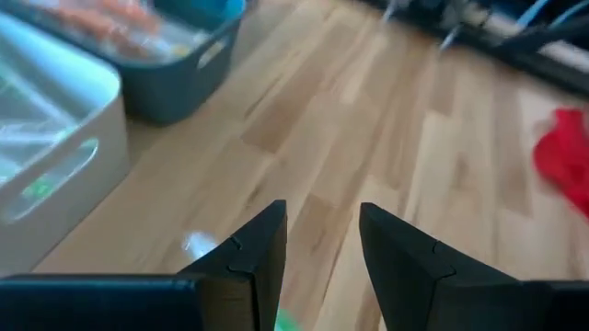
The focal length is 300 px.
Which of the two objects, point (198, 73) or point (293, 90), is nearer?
point (198, 73)

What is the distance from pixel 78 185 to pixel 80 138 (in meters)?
0.038

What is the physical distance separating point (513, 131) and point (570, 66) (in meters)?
0.232

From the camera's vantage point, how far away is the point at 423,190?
297 millimetres

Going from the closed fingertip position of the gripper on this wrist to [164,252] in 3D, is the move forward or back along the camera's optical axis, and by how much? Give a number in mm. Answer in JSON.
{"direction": "forward", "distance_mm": 102}

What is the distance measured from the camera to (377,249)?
3.40 inches

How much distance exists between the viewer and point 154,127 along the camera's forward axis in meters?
0.269

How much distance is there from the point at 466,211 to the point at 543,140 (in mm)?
198

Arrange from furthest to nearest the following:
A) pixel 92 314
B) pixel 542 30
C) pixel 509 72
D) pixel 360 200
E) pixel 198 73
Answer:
1. pixel 509 72
2. pixel 542 30
3. pixel 360 200
4. pixel 198 73
5. pixel 92 314

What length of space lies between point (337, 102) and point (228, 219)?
188 millimetres

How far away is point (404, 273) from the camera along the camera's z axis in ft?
0.233

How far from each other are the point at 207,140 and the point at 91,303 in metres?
0.250

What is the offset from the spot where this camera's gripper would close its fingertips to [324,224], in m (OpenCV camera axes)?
(0.014, 0.029, 0.143)

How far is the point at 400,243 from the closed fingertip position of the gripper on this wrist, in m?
0.039

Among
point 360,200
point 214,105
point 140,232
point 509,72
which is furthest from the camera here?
point 509,72

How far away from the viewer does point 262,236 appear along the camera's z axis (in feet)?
0.253

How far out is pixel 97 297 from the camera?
0.113 feet

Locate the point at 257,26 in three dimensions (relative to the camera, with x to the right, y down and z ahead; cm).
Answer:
(-5.2, -18.9, 39.4)

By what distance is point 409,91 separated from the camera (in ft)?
1.276

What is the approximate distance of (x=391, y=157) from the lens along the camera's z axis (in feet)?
1.029

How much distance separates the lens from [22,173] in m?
0.146

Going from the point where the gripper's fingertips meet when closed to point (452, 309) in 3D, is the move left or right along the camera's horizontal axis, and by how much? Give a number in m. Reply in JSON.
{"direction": "right", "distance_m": 0.018}

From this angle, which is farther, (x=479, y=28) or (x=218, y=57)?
(x=479, y=28)

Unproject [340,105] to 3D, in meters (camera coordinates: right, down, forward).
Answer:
(0.050, -0.072, 0.342)

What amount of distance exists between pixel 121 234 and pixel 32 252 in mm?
48

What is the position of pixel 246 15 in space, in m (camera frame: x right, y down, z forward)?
(-0.068, -0.208, 0.402)

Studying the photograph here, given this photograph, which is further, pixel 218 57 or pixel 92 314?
pixel 218 57
